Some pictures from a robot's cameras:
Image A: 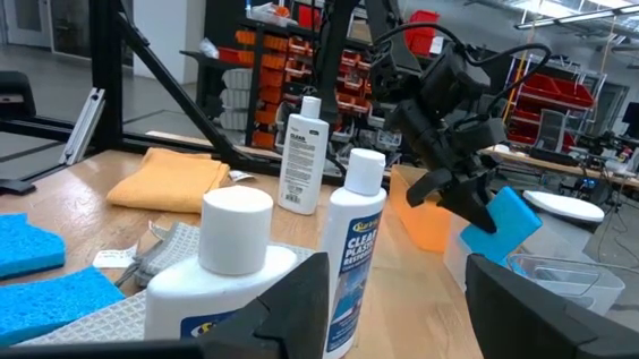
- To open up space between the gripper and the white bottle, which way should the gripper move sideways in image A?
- right
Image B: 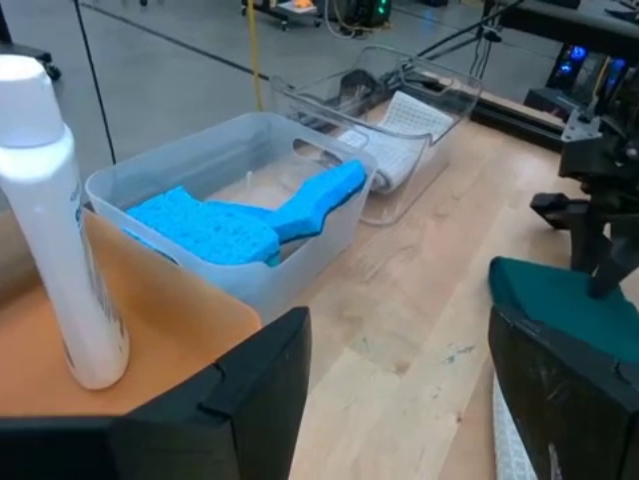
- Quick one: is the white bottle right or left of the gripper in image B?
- left
